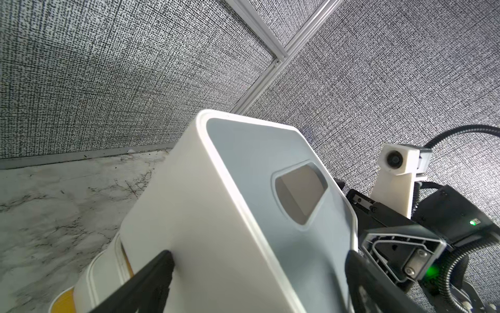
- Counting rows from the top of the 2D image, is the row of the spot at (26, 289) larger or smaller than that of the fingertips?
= larger
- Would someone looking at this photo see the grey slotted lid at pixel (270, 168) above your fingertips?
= yes
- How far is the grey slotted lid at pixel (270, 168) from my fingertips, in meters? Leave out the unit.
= 0.049
